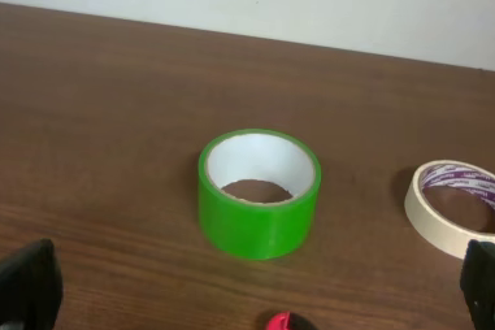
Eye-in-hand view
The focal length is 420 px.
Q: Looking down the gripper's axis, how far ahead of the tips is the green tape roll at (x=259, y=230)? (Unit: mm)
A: 150 millimeters.
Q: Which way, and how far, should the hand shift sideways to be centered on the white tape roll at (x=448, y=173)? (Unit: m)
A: Right by 0.16 meters.
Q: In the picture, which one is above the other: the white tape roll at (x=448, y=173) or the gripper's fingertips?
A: The white tape roll at (x=448, y=173).
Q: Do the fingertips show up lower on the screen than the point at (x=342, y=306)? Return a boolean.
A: False.
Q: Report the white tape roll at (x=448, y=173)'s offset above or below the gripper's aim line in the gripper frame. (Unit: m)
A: Down by 0.14 meters.
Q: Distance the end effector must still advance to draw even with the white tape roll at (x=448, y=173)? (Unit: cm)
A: 25 centimeters.
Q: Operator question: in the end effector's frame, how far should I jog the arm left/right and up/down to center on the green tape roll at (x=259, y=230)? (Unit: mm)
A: Left by 5 millimeters, then down by 121 millimeters.
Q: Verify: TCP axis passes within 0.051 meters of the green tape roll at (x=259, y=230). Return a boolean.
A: False
